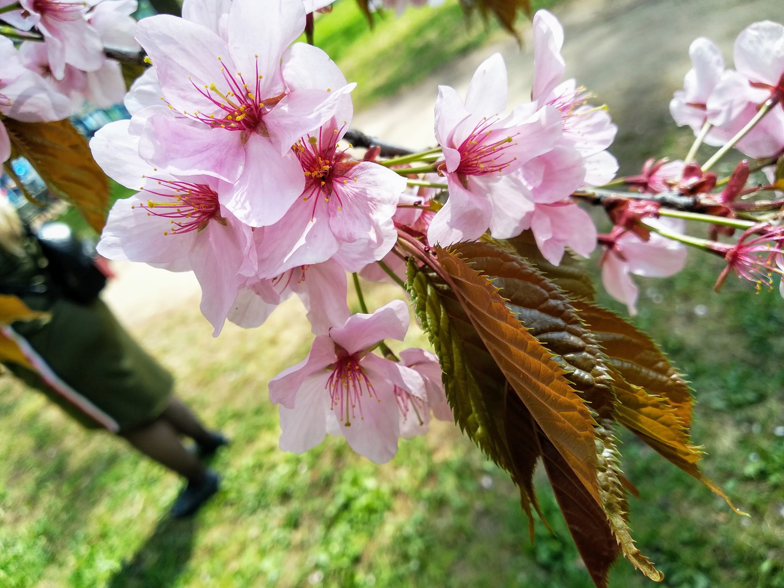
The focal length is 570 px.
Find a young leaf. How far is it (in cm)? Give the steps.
Location: (475, 383)
Opposite edges: (412, 259), (532, 532)
Size in the image = sqrt((532 - 412)^2 + (532 - 259)^2) = 298 px
Physical size ≈ 5.4 cm
Depth = focal length * physical size / size in the image = 570 * 5.4 / 298 = 10.3 cm
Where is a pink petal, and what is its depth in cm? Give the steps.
Location: (217, 270)
Opposite edges: (216, 220), (217, 336)
Size in the image = sqrt((217 - 216)^2 + (336 - 220)^2) = 116 px
Physical size ≈ 2.1 cm
Depth = focal length * physical size / size in the image = 570 * 2.1 / 116 = 10.3 cm
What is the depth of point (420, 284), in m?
0.102
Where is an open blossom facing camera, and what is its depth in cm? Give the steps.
Location: (173, 223)
Opposite edges: (93, 138), (238, 290)
Size in the image = sqrt((238 - 93)^2 + (290 - 138)^2) = 210 px
Physical size ≈ 3.8 cm
Depth = focal length * physical size / size in the image = 570 * 3.8 / 210 = 10.3 cm
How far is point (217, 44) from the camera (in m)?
0.097
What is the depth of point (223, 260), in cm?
10.2
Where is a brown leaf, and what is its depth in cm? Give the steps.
Location: (527, 369)
Opposite edges: (437, 247), (597, 501)
Size in the image = sqrt((597 - 437)^2 + (501 - 247)^2) = 300 px
Physical size ≈ 4.8 cm
Depth = focal length * physical size / size in the image = 570 * 4.8 / 300 = 9.1 cm
